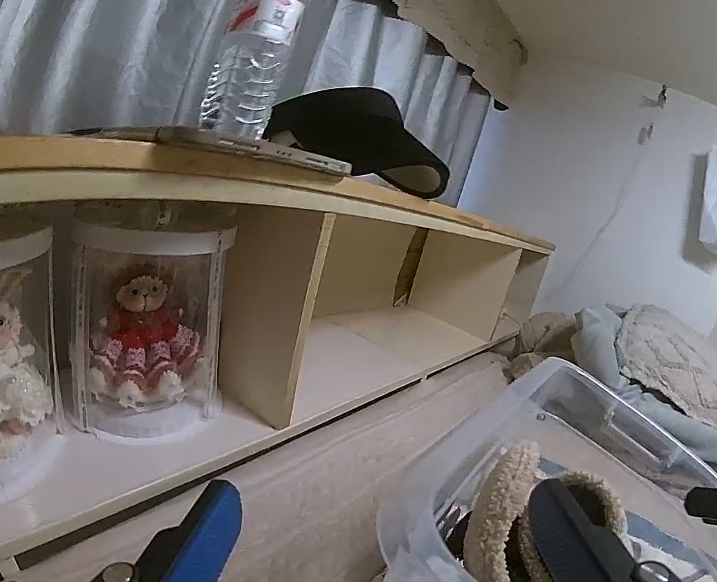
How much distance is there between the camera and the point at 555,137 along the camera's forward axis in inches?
47.13

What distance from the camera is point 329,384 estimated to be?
0.602 m

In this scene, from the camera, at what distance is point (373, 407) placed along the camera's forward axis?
62.7 cm

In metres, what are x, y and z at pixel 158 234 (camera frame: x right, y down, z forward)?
(-0.166, -0.053, 0.333)

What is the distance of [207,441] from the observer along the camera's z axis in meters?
0.410

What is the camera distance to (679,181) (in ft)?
3.205

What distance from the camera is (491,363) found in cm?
96.5

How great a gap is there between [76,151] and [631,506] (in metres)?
0.825

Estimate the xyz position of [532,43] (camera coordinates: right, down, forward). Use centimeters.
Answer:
(53.7, -83.8, 116.0)

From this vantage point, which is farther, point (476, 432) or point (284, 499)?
point (284, 499)

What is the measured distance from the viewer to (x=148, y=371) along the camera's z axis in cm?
39.4

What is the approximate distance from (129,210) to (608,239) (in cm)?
122.5

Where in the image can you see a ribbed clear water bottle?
(256, 53)

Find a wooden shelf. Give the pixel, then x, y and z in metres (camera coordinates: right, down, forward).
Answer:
[120, 162], at (-0.144, -0.085, 0.227)

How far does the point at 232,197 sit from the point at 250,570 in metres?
0.298

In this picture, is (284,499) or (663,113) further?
(663,113)

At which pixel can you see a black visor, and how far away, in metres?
(365, 137), 0.461 metres

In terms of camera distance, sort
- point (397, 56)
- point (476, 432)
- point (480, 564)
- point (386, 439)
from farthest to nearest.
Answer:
point (397, 56), point (386, 439), point (480, 564), point (476, 432)

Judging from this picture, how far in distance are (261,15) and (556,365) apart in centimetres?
42.5

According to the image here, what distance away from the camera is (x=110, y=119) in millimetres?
477
